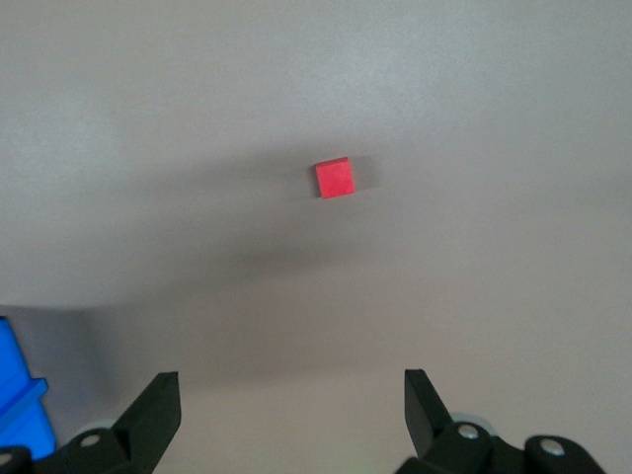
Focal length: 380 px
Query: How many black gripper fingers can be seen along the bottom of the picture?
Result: There are two black gripper fingers.
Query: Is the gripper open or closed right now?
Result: The gripper is open, with a wide gap between its fingers.
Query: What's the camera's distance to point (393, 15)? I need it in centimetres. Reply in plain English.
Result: Point (393, 15) sits about 38.1 cm away.
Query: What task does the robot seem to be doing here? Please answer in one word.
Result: Picking
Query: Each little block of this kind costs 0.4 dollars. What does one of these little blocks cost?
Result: One block costs 0.4 dollars.
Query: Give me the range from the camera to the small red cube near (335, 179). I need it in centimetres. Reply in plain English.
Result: Close to 40.2 cm.
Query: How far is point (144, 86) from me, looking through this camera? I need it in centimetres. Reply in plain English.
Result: Roughly 40.6 cm from the viewpoint.
